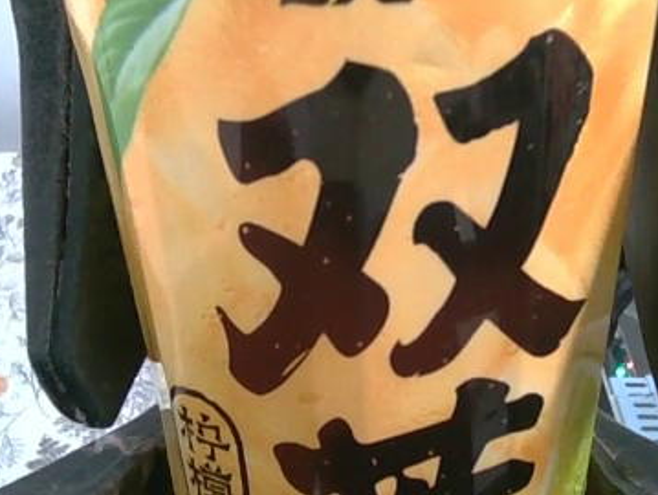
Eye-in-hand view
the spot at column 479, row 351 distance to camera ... 6.4 cm
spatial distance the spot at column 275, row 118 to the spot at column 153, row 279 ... 2.3 cm
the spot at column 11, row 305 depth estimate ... 59.8 cm
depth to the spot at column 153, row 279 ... 7.0 cm
